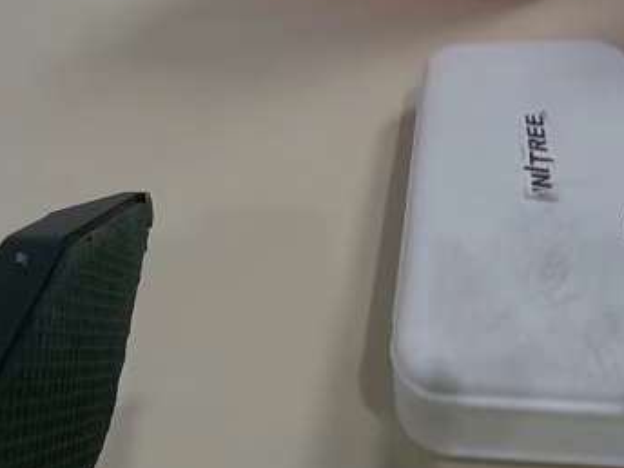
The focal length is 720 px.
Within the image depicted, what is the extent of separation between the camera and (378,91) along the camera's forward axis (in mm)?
297

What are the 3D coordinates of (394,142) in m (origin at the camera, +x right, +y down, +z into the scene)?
(0.030, -0.034, 0.261)

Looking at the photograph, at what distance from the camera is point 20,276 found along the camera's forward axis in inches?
2.85

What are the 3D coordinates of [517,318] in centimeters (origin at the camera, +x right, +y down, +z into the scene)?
(4.3, 1.8, 15.0)

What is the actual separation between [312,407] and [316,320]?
29 mm

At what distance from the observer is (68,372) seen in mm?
75

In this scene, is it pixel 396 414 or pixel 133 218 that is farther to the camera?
pixel 396 414

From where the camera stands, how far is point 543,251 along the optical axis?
164mm

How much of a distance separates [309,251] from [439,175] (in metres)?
0.051

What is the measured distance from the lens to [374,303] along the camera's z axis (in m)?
0.203

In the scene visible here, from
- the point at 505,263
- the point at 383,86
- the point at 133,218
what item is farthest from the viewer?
the point at 383,86

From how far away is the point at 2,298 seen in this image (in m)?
0.070

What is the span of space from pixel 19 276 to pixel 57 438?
1.6cm

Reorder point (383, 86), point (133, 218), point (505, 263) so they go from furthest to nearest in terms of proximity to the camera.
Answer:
point (383, 86) > point (505, 263) > point (133, 218)

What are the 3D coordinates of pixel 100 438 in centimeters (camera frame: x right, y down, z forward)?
(-2.4, 2.3, 8.3)

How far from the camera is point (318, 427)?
173mm

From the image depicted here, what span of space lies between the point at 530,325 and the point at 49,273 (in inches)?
4.13

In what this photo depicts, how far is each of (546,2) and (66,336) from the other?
1.064 ft

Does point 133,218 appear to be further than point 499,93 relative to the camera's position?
No

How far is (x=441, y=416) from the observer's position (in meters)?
0.146

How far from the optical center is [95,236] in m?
0.084

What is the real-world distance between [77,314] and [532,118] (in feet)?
0.542
